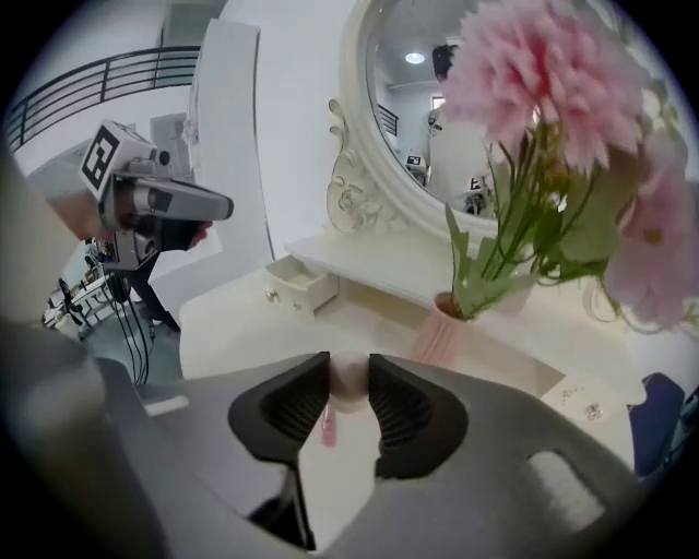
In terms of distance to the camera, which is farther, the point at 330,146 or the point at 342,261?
the point at 330,146

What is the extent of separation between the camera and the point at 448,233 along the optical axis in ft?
0.79

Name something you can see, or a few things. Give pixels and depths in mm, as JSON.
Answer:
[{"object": "pink stick", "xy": [327, 425], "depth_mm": 148}]

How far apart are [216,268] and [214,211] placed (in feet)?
2.35

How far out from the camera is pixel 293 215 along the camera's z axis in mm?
594

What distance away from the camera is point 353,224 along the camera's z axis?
1.219ft

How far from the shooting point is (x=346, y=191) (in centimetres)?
33.4

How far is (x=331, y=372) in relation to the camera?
0.11 m

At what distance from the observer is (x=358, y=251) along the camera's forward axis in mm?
341

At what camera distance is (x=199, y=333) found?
26.0cm

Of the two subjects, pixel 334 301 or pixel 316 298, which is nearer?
pixel 316 298

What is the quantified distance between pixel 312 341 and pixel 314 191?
0.43 meters

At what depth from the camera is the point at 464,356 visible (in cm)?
22.0

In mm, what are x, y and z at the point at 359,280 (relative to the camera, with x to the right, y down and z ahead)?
(16, 6, 261)

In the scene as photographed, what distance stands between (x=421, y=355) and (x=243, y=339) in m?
0.29

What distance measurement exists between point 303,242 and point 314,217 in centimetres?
16.5

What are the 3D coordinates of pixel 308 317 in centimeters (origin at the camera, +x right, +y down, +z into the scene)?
(-7.4, 7.4, 28.5)

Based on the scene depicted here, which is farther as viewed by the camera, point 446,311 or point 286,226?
point 286,226
